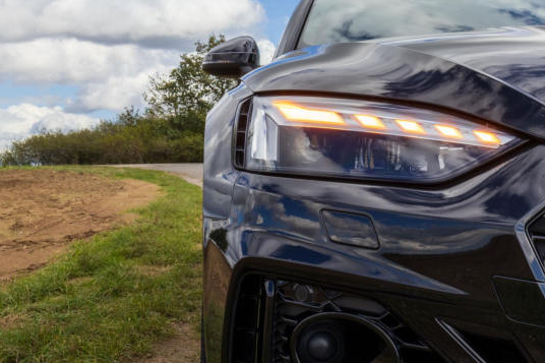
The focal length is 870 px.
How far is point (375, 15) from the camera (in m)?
2.771
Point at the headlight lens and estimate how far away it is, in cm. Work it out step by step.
Pixel: (363, 139)
Endpoints: (247, 133), (516, 143)
Size in pixels = sqrt((516 - 247)**2 + (143 - 133)**2) = 269 px
True size ~ 52.3 cm
Depth = focal length * true size / size in pixels = 870 * 52.3 / 269 = 169.1 cm
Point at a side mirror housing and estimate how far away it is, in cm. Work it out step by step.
Pixel: (232, 58)
Endpoints: (202, 67), (258, 50)
Size in pixels = sqrt((258 - 202)**2 + (67 - 50)**2) = 59 px
True size ~ 18.2 cm
Depth = focal length * true size / size in pixels = 870 * 18.2 / 59 = 268.4 cm
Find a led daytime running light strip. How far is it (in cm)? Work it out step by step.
Pixel: (375, 123)
Endpoints: (271, 103), (499, 139)
Size in pixels = sqrt((499 - 271)**2 + (139 - 103)**2) = 231 px
True size ~ 45.6 cm
Depth = focal length * true size / size in pixels = 870 * 45.6 / 231 = 171.7 cm
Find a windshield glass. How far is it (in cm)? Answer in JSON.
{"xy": [463, 9], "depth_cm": 284.0}
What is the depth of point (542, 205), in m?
1.564
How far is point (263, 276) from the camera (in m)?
1.689
